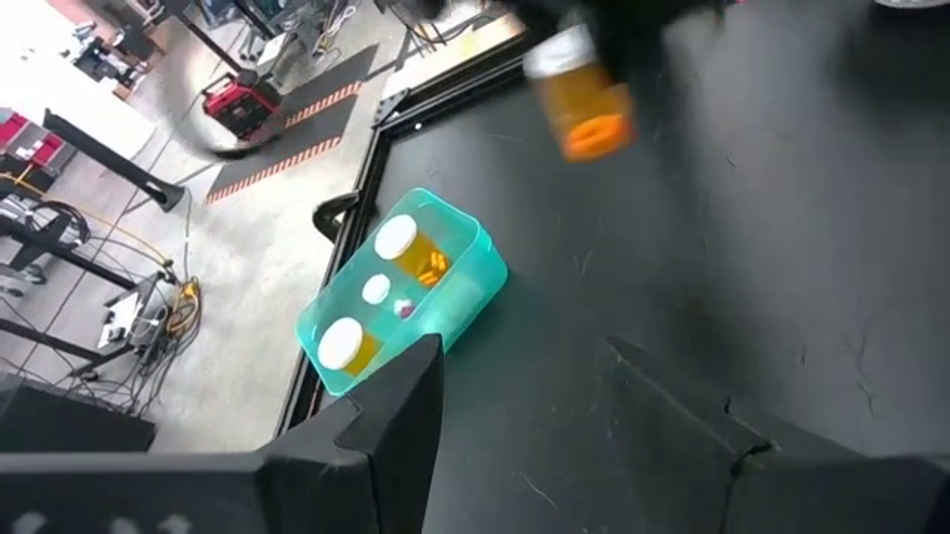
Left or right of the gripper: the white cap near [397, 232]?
left
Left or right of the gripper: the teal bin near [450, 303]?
left
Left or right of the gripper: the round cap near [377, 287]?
left
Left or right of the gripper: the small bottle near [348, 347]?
left
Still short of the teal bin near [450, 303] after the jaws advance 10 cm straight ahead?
yes
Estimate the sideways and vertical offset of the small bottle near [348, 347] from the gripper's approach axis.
left 12.0 cm / down 14.1 cm
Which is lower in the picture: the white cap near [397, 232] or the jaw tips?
the jaw tips
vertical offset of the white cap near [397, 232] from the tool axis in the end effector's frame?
down 6.3 cm
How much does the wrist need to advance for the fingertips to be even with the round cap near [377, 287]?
30.2 cm
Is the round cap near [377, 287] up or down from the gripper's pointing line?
down
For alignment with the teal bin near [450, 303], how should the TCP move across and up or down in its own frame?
left 3.5 cm / down 10.6 cm
